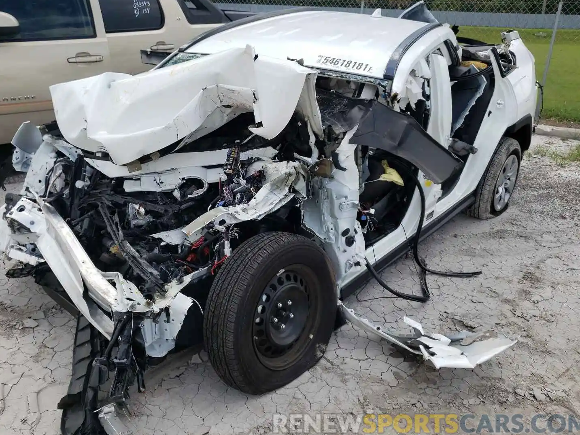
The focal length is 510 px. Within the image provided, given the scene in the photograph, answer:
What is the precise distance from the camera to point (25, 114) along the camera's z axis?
5.01 m

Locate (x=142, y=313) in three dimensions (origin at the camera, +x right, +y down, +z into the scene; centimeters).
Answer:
(-65, 42, 228)

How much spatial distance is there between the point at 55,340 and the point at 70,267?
869 millimetres

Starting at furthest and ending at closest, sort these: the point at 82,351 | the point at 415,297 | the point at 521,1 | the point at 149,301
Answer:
the point at 521,1 → the point at 415,297 → the point at 82,351 → the point at 149,301

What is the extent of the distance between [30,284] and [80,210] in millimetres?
1039

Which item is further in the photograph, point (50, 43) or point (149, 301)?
point (50, 43)

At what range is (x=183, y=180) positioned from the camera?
2879 millimetres

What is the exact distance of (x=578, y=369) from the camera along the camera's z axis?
3096 millimetres

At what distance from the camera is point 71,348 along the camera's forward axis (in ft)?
10.2

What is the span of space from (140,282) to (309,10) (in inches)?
110

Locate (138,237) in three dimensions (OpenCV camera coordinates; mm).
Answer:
(-833, 109, 2814)

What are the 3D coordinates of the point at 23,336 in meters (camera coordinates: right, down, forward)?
(-1.68, 0.75, 3.23)

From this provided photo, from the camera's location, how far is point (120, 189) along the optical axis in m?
3.06

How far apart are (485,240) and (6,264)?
3.94 metres

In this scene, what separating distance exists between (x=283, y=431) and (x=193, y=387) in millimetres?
583

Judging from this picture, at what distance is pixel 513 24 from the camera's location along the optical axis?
51.9ft

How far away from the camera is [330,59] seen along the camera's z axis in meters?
3.25

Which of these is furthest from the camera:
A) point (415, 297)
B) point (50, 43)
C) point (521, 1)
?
point (521, 1)

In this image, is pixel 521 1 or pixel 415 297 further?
pixel 521 1

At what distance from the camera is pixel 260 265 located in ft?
8.22

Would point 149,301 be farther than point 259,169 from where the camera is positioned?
No

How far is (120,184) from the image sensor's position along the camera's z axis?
3085 millimetres

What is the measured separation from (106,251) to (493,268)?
9.63 ft
